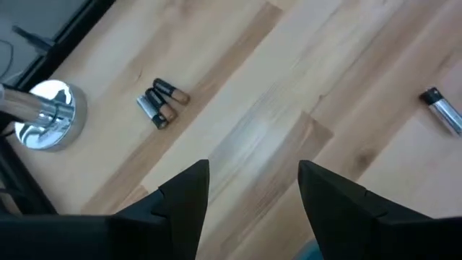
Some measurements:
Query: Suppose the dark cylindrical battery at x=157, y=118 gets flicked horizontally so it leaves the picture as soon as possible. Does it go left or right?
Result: left
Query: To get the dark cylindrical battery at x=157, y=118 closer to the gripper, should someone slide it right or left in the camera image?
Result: right
